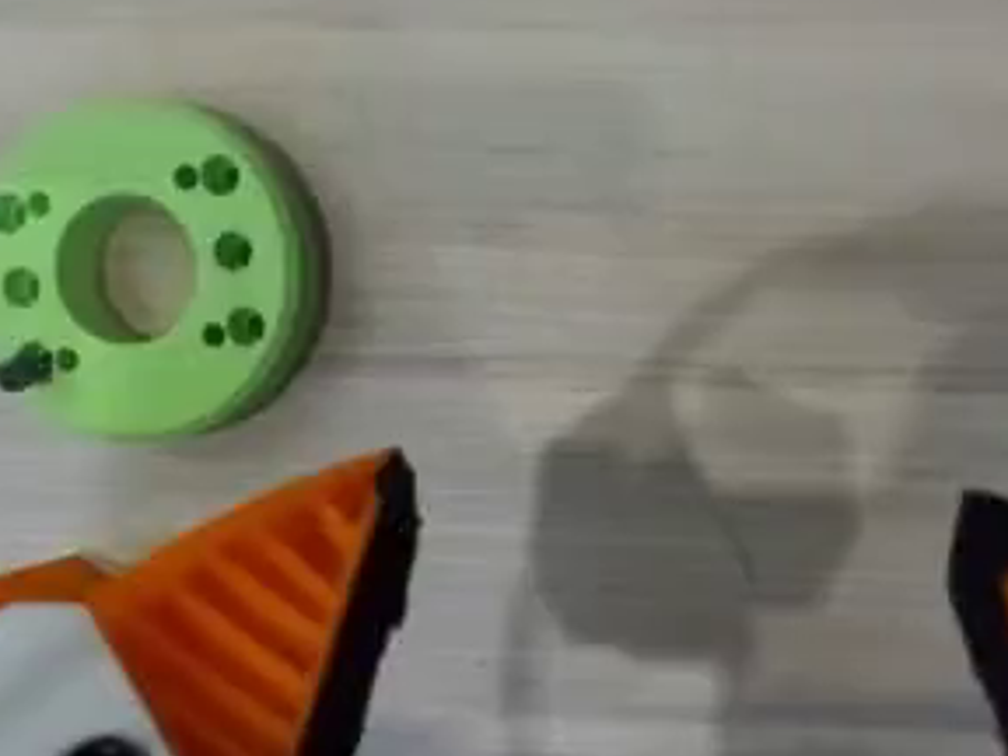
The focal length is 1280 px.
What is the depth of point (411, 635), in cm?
34.3
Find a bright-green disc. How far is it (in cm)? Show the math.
Location: (131, 152)
Edges: (147, 103), (147, 435)
Apparent size = 435 - 103 = 332 px
Physical size: about 8.4 cm
Depth = focal length * physical size / apparent size = 1280 * 8.4 / 332 = 32.4 cm
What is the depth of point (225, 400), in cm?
32.4
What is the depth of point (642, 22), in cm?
32.6
